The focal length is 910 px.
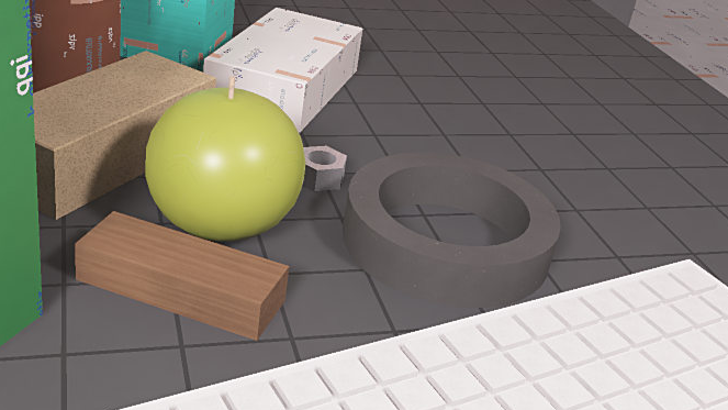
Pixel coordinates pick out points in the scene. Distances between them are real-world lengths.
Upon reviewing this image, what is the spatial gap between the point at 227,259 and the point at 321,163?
0.422ft

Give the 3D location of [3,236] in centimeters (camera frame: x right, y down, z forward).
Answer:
(-13.3, 1.2, 33.3)

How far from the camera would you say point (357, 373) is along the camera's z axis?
1.134ft

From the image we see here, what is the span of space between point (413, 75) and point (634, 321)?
30.1 cm

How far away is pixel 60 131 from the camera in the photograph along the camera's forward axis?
0.429 m

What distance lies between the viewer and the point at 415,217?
483 millimetres

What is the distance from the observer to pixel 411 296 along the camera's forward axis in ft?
1.381

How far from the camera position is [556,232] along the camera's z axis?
0.442m

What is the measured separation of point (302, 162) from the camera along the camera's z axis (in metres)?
0.426

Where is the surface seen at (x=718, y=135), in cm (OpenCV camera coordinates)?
(24.5, -4.8, 63.3)

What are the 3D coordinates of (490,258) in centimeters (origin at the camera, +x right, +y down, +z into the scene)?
(5.7, 2.4, 41.4)

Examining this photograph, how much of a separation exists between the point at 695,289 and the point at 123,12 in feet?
1.279

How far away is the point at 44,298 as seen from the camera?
0.383 metres

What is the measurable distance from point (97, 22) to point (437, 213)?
21.8cm

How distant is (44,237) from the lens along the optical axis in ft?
1.377

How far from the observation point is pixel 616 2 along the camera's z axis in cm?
266.1
